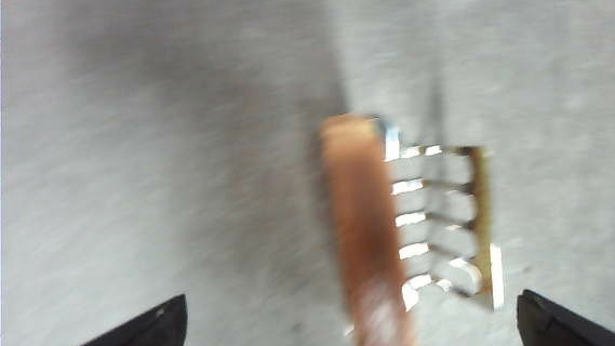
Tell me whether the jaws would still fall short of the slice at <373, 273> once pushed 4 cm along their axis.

no

